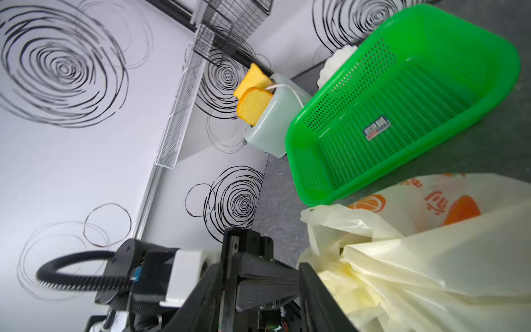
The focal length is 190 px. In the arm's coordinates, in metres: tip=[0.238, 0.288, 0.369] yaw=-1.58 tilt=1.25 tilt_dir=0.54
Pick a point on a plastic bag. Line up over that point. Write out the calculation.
Plastic bag: pixel (423, 264)
Going straight down, the gripper lands at: (364, 272)
Error right in the picture ≈ 0.033 m
Error up in the picture ≈ 0.004 m
Picture right, in the arm's axes = (cos(yaw), sin(yaw)) = (cos(-1.58), sin(-1.58)) = (-0.009, -1.000)
Picture up, in the arm's axes = (-sin(yaw), cos(yaw)) = (1.000, -0.009)
Move = error right × picture right + error up × picture up = 0.033 × (-0.009, -1.000) + 0.004 × (1.000, -0.009) = (0.004, -0.033) m
Target = tip + move = (0.238, 0.288) + (0.004, -0.033) = (0.242, 0.255) m
Length of the move = √(0.004² + (-0.033)²) = 0.033 m
Lined up already (within 0.02 m)? 0.033 ≥ 0.02, so no
